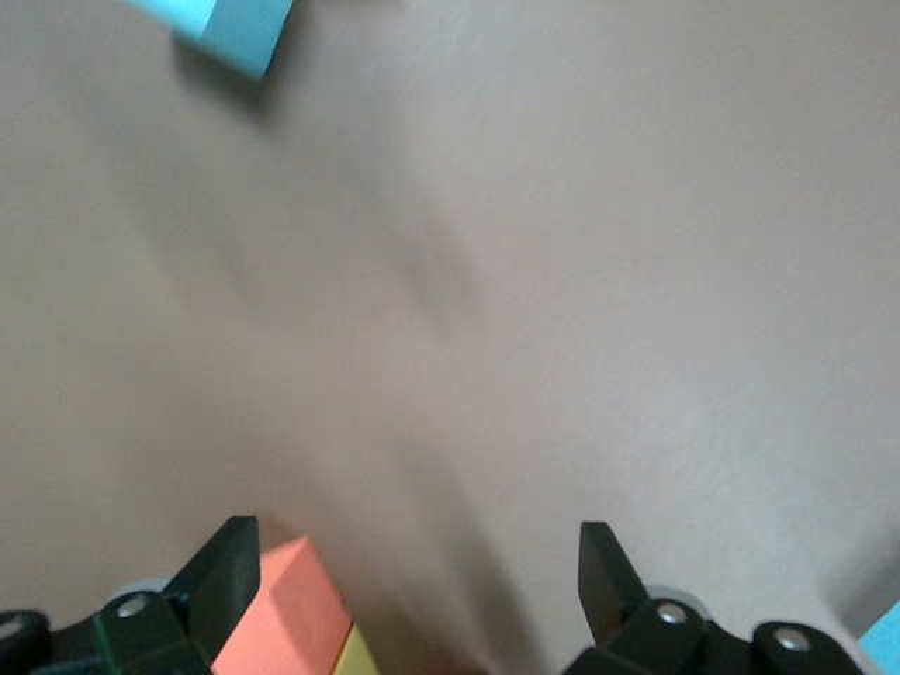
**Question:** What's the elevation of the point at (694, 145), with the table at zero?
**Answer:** approximately 0.000 metres

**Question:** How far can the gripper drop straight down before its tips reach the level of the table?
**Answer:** approximately 0.150 metres

